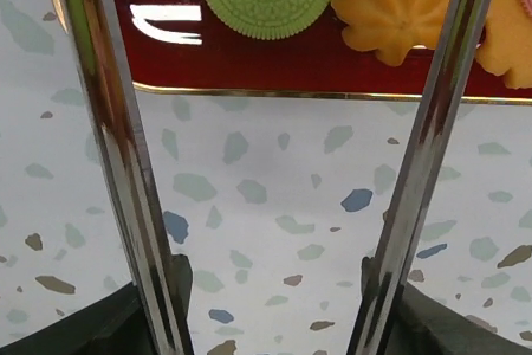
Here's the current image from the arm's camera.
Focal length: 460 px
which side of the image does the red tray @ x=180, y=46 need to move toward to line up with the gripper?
Right.
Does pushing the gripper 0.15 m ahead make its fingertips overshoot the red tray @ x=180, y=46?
Yes.
